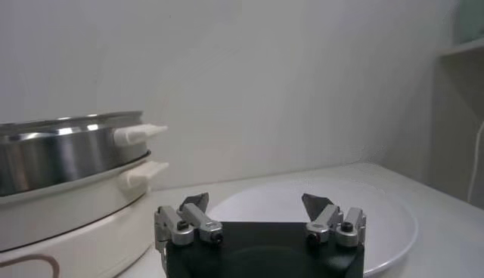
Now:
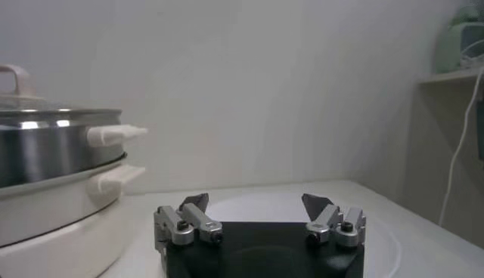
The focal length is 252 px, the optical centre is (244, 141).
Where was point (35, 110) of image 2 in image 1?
[68, 118]
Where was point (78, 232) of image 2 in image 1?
[113, 223]
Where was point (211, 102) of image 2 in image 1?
[225, 95]
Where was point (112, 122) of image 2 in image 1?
[134, 123]
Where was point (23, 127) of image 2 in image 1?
[59, 133]
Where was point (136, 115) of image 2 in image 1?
[156, 113]
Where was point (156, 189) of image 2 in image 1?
[181, 182]
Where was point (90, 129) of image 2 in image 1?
[116, 131]
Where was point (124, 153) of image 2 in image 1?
[148, 151]
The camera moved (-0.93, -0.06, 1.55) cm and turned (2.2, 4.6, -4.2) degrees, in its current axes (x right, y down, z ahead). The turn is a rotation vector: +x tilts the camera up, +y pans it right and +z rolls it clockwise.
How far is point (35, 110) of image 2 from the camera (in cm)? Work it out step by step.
In image 1: (68, 118)
Lens distortion: small
Without the rotation = (68, 118) rotated by (-2.2, -4.6, 4.2) degrees = (39, 112)
Disparity in x = 39 - 35 = 4 px, too small to triangulate
Depth: about 24.6 cm
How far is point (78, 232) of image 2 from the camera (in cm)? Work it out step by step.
In image 1: (113, 223)
Lens distortion: small
Without the rotation = (113, 223) rotated by (-2.2, -4.6, 4.2) degrees = (78, 227)
Disparity in y = 227 - 232 = -5 px, too small to triangulate
Depth: about 28.6 cm
